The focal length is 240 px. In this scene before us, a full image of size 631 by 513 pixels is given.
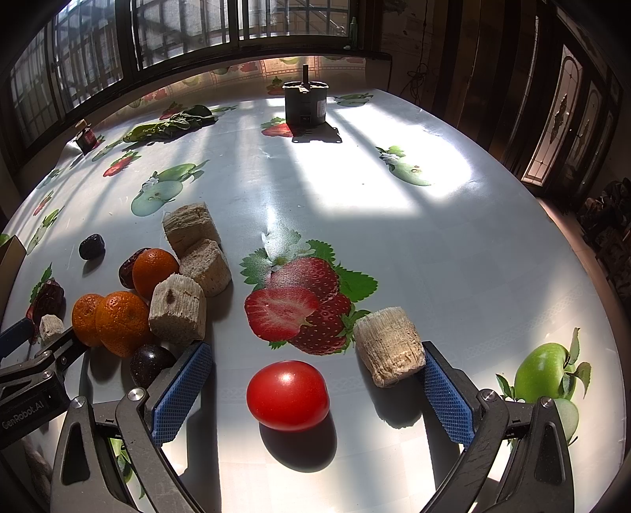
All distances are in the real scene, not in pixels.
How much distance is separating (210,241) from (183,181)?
0.422 ft

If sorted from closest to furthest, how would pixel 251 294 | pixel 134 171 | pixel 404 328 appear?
pixel 404 328
pixel 251 294
pixel 134 171

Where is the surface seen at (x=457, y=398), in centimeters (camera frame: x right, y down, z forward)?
(5.0, 4.3, 6.4)

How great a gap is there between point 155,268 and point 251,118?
1.005 ft

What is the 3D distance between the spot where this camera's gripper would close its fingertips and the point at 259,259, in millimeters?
57

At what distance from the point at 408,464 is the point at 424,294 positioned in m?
0.092

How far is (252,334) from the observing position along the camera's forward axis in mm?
116

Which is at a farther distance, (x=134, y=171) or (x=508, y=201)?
(x=134, y=171)

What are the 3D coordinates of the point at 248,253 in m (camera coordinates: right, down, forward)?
(-0.039, -0.012, 0.147)

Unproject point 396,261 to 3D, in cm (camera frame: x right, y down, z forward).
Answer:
(5.2, -0.7, 14.3)

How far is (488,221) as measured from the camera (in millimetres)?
148

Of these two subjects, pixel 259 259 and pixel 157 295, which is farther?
pixel 259 259

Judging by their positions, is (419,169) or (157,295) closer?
(157,295)

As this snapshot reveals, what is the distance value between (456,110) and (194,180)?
1175mm

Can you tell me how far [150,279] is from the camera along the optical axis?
0.354 ft

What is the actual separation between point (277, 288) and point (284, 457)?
3.42 inches

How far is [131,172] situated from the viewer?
230mm

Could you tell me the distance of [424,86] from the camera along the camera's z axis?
0.900 m

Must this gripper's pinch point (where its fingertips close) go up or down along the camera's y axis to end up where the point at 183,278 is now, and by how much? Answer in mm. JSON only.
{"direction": "up", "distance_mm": 34}

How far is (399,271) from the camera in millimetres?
139

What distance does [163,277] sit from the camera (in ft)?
0.362

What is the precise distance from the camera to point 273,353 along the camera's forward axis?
11.0cm

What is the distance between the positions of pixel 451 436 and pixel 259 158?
0.856ft

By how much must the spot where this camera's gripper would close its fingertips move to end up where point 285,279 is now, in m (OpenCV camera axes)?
(-0.016, -0.033, 0.006)

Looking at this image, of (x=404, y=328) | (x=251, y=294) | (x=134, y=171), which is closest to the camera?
(x=404, y=328)

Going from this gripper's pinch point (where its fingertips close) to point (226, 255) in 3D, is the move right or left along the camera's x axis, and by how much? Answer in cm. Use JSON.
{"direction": "left", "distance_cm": 5.5}

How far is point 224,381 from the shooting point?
101mm
